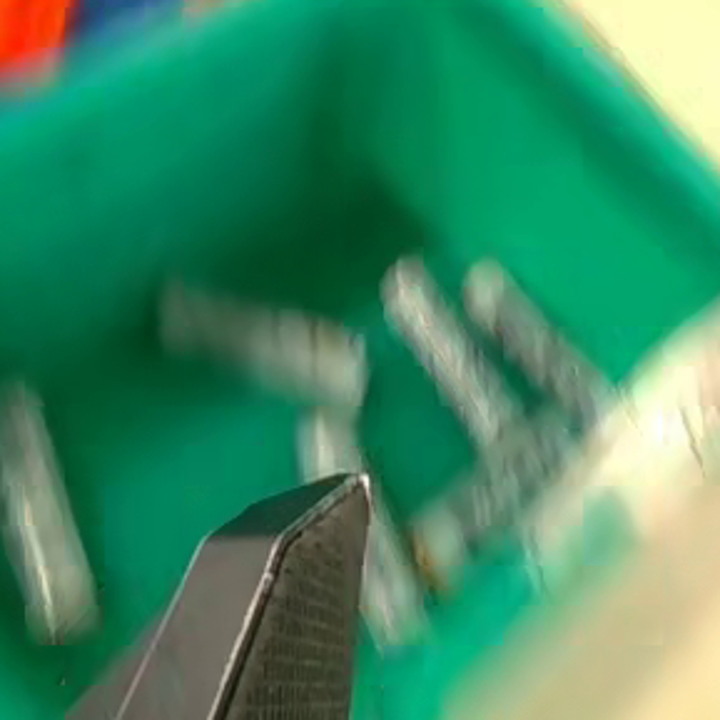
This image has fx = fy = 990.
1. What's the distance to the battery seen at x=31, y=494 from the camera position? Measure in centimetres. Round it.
21 centimetres
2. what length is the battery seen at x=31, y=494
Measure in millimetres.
56 millimetres
